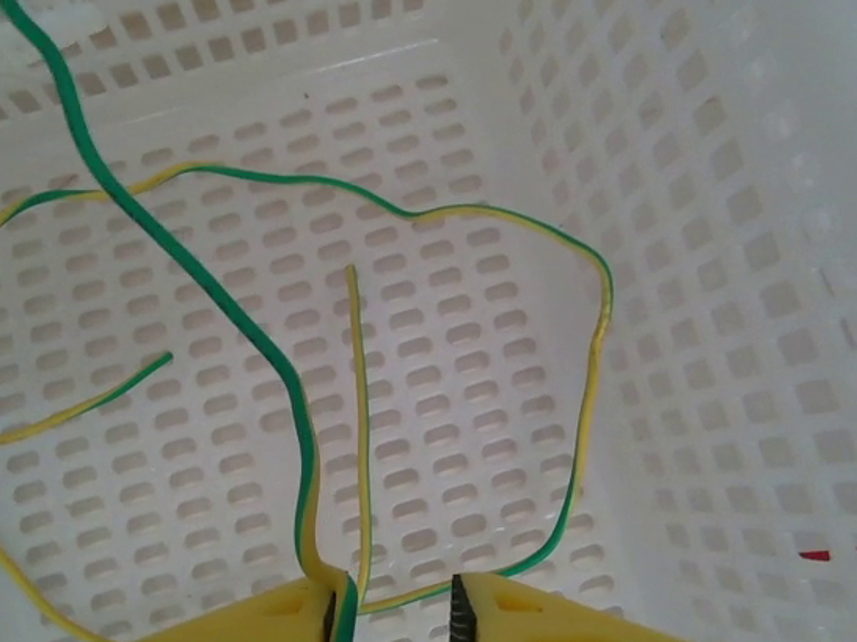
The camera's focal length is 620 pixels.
Is the white basket at x=705, y=137 right of the gripper or left of it?
right
What's the depth of the white basket at x=705, y=137 in this frame?
13.6 centimeters
